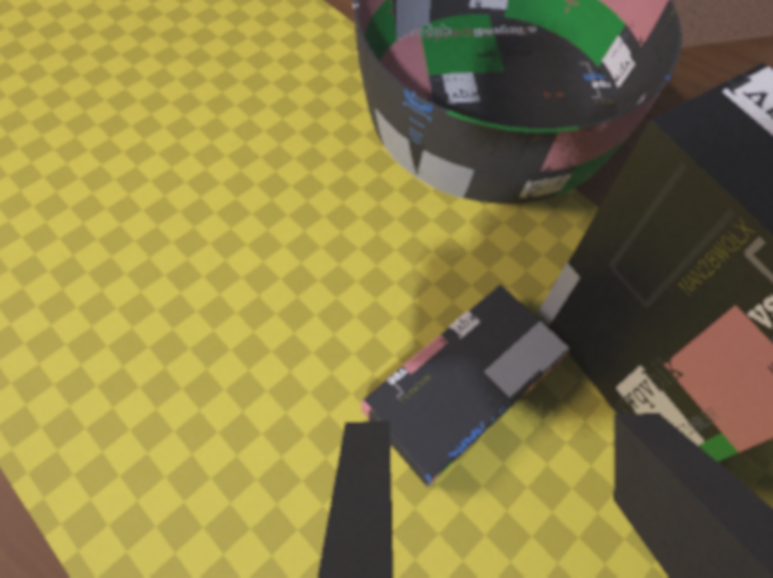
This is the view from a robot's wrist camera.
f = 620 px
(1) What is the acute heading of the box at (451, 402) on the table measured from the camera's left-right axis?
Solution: 41°
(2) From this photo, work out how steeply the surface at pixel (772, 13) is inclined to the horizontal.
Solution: 90°
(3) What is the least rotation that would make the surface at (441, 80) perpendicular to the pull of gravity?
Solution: 0°
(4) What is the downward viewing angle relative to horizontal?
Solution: 63°
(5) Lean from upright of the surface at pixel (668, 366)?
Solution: 0°
